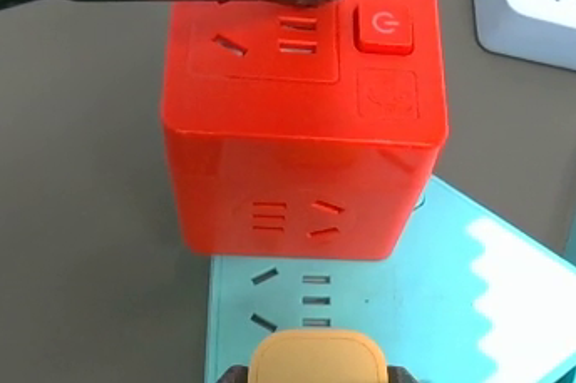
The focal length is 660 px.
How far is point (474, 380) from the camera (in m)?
0.184
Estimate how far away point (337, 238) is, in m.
0.168
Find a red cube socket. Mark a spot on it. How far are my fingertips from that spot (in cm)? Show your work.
Where the fingertips would meet: pixel (321, 380), depth ≈ 14.9 cm
Red cube socket: pixel (302, 114), depth ≈ 13.3 cm
Forward = object depth - fingertip depth = 13.3 - 14.9 = -1.6 cm
Right of the fingertips ≈ -0.4 cm
Down from the fingertips ≈ -5.6 cm
Distance = √(forward² + right² + down²) = √((-1.6)² + (-0.4)² + (-5.6)²) = 5.8 cm
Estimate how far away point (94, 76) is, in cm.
22.0
